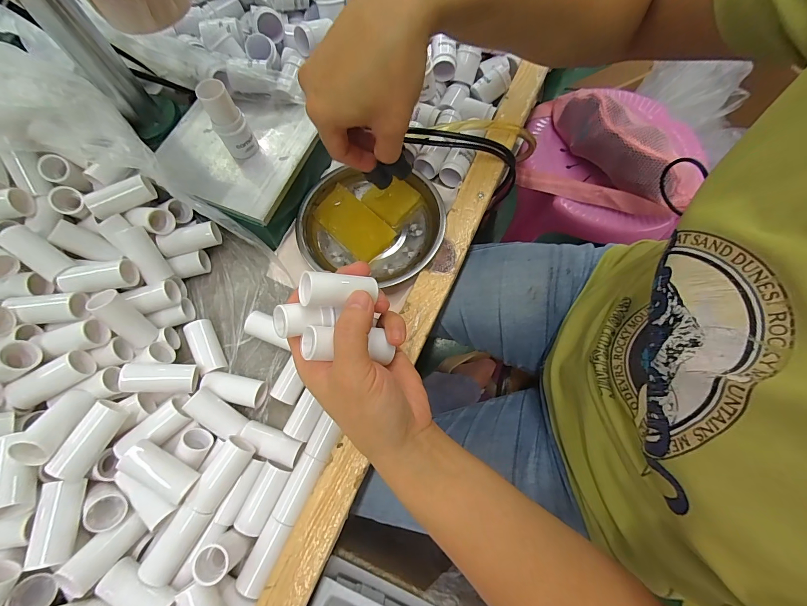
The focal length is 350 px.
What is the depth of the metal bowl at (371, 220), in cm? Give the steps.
Edge pixels: (295, 227), (445, 227)
Physical span ~ 14.0 cm
Apparent span = 445 - 295 = 150 px
Depth = focal length * physical span / apparent span = 350 * 14.0 / 150 = 32.7 cm
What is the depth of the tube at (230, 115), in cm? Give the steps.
Edge pixels: (202, 81), (251, 157)
Physical span ~ 7.2 cm
Apparent span = sqrt((251 - 202)**2 + (157 - 81)**2) = 90 px
Depth = focal length * physical span / apparent span = 350 * 7.2 / 90 = 28.0 cm
